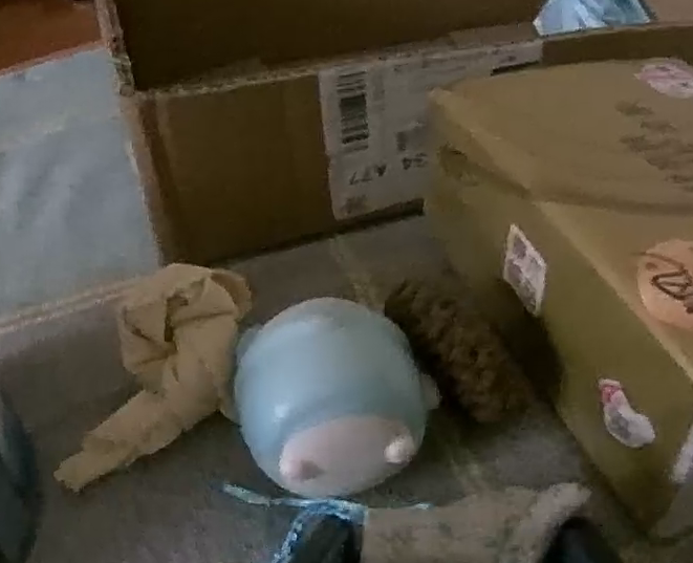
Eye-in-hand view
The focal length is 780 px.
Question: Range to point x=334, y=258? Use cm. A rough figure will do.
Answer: 26 centimeters

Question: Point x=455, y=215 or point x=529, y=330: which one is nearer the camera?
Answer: point x=529, y=330

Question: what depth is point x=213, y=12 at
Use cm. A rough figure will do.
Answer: 33 centimeters

